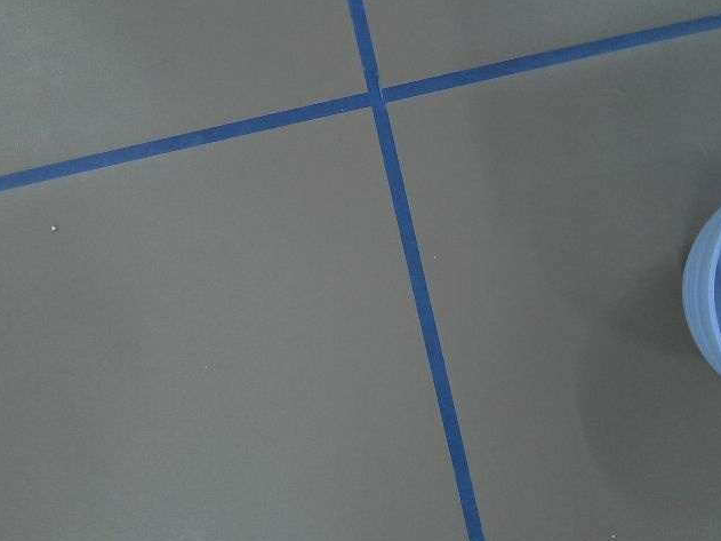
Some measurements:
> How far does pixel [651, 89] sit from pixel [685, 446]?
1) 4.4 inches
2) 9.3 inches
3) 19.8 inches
2
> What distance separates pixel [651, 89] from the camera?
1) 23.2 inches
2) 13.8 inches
2
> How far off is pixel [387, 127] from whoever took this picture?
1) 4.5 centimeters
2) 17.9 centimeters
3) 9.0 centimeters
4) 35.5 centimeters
4
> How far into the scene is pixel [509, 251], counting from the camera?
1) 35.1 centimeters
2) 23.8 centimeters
1
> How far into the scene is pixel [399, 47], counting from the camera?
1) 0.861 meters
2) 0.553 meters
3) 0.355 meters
3
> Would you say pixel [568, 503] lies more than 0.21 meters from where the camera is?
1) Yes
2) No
1
